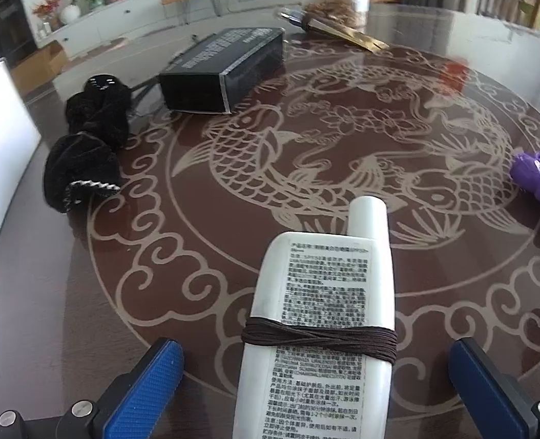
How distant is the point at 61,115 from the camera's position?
0.939 ft

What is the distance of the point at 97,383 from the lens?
10.9 centimetres

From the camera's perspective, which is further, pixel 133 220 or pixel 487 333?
pixel 133 220

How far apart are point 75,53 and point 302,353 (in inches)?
123.31

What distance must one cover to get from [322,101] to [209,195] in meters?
0.111

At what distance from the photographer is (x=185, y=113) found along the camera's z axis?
0.227 m

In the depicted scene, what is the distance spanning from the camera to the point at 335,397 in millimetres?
73

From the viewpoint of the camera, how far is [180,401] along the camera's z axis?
0.103 m

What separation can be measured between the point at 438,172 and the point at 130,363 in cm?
18.4

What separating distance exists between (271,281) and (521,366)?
11.1cm

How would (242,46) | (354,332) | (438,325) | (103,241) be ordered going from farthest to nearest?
(242,46)
(103,241)
(438,325)
(354,332)

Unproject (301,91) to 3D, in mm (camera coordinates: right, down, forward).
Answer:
(22, -98, 227)

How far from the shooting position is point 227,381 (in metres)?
0.107

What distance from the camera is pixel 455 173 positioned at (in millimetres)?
159

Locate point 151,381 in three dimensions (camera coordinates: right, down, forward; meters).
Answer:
(-0.039, 0.050, 0.086)

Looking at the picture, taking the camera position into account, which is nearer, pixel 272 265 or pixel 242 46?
pixel 272 265

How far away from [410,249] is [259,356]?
87mm

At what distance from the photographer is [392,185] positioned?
6.20 inches

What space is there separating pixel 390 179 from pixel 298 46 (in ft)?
0.690

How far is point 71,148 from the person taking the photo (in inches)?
6.10

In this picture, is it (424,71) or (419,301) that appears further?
(424,71)

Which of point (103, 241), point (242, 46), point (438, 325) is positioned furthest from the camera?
point (242, 46)

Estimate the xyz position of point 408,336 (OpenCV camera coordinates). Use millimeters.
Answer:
(53, 45, 108)
